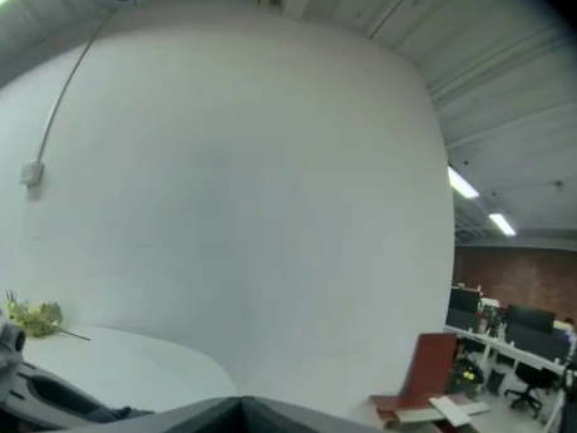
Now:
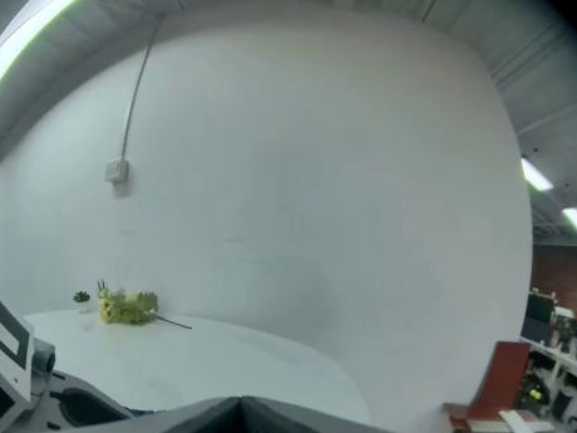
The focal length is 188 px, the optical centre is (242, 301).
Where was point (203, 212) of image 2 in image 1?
[108, 217]
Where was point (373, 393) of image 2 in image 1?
[293, 395]
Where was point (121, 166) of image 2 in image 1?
[35, 168]
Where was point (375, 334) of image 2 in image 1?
[287, 337]
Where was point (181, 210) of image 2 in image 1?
[86, 214]
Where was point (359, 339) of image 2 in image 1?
[270, 343]
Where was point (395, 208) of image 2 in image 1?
[303, 212]
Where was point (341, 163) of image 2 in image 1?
[249, 168]
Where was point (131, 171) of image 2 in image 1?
[45, 174]
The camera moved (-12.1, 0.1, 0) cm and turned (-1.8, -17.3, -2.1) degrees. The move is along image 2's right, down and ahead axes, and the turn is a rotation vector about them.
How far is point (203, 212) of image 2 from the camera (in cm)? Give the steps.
Match in image 1: (108, 217)
Lens distortion: too large to triangulate
Depth by eye ≈ 59.5 cm
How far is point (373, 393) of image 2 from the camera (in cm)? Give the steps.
Match in image 1: (293, 395)
Lens distortion: too large to triangulate
Depth by eye ≈ 59.9 cm
